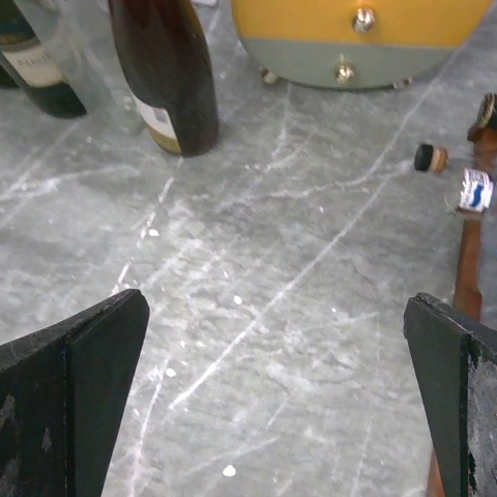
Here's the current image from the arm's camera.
Input: If the camera pans right, will the bottle at <161, 46> drift toward the middle of the frame?
Output: no
Input: Is nudging the bottle at <161, 46> to the right in the camera frame the way to close the gap between it and the gripper?
Output: yes
